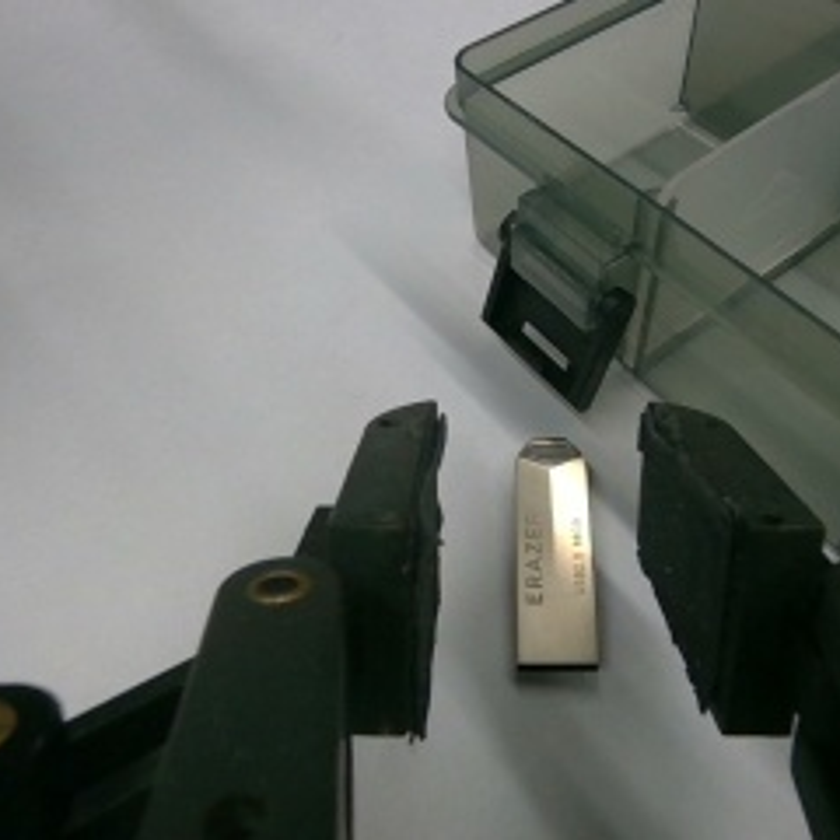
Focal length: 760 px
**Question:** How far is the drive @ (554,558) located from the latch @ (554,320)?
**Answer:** About 3.9 centimetres

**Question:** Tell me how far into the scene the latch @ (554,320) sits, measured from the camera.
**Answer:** About 12.7 centimetres

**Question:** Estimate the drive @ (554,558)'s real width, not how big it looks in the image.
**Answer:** About 1.1 centimetres

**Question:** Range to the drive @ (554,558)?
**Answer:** About 11.8 centimetres

